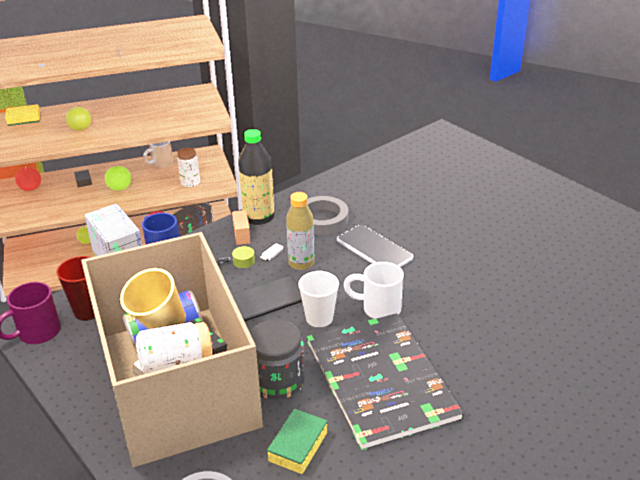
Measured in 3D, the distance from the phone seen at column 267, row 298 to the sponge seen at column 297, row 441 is 1.2ft.
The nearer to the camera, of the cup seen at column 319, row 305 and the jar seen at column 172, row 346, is the jar.
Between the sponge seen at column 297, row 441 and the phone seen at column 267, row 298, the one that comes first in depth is the sponge.
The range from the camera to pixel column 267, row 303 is 4.7ft.
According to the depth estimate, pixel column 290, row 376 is 4.1ft from the camera.
